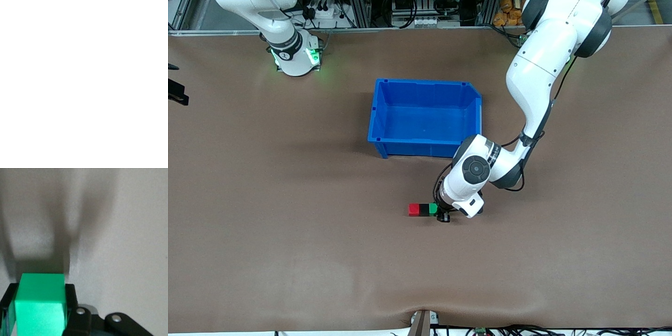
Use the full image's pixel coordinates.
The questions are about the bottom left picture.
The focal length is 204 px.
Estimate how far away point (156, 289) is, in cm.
18.2
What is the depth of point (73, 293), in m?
0.144
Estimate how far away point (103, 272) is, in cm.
17.3
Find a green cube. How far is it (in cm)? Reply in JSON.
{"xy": [40, 312], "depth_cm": 13.1}
